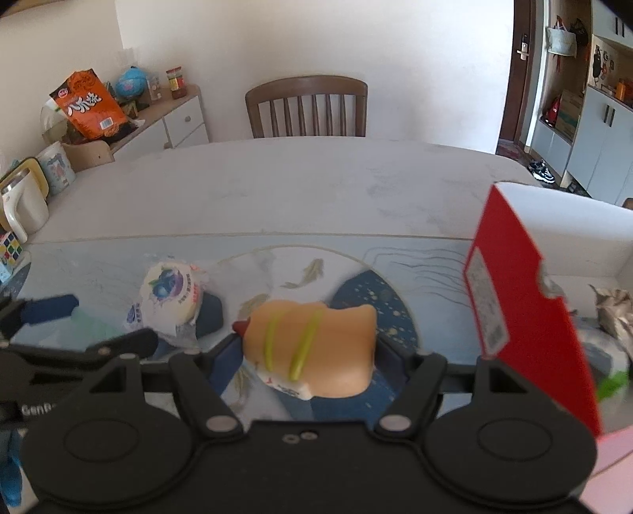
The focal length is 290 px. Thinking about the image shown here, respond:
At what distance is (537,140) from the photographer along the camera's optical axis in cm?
200.2

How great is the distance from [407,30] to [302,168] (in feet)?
2.858

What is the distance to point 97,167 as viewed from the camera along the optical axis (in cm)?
61.7

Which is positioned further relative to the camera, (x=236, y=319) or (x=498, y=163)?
(x=498, y=163)

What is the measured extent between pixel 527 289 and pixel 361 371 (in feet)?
0.445

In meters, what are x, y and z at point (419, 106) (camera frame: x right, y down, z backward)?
(0.441, -0.660, -0.993)

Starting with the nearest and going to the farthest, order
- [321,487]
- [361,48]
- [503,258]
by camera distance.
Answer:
[321,487], [503,258], [361,48]

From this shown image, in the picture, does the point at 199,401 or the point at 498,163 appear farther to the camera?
the point at 498,163

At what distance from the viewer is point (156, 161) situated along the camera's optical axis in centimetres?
55.1

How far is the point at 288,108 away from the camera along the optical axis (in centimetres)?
101.8

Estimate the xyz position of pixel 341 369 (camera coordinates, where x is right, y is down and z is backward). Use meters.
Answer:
(0.012, 0.039, -0.112)

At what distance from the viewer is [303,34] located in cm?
83.6

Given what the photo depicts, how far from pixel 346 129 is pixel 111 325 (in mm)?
1079

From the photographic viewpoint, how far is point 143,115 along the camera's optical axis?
0.876 meters

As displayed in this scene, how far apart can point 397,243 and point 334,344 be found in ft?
0.759

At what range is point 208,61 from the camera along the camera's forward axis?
92.7cm

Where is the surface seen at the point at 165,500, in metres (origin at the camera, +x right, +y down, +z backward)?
(-0.024, 0.038, -0.033)

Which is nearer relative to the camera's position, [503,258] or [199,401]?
[199,401]

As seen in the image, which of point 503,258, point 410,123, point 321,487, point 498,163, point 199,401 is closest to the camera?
point 321,487

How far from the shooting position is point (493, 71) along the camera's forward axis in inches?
31.54

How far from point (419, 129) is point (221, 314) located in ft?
3.770

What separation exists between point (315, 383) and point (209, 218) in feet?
1.054

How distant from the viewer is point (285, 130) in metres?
1.076
